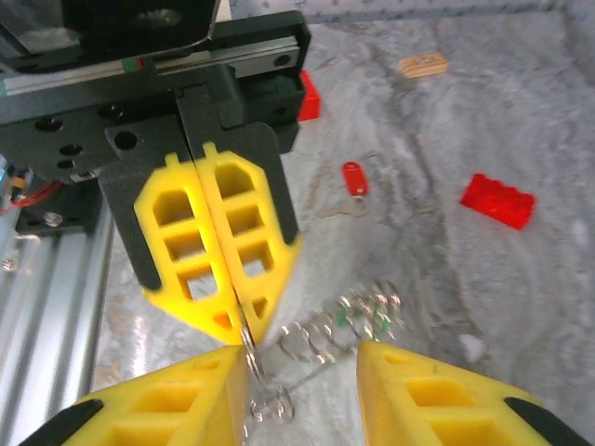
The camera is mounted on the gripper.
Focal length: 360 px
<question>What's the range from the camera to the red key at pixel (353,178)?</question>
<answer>Approx. 0.384m</answer>
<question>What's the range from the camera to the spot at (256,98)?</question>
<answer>Approx. 0.137m</answer>
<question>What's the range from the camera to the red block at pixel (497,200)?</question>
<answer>Approx. 0.349m</answer>
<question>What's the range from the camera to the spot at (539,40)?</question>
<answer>Approx. 0.571m</answer>
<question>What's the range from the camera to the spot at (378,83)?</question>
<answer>Approx. 0.490m</answer>
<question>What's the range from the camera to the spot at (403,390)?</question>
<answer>Approx. 0.067m</answer>
